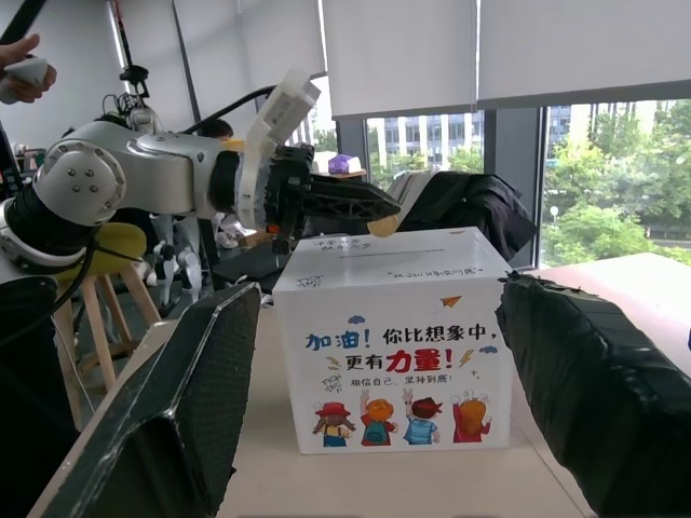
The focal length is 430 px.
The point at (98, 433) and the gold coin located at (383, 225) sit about 31.3 cm from each other.
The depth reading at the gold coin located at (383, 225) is 35.9 cm.
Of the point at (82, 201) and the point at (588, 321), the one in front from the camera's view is the point at (588, 321).
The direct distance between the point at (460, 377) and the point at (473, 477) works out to 7.3 cm.
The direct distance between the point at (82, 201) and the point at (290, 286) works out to 16.2 cm.
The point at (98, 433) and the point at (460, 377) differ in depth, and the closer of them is the point at (98, 433).
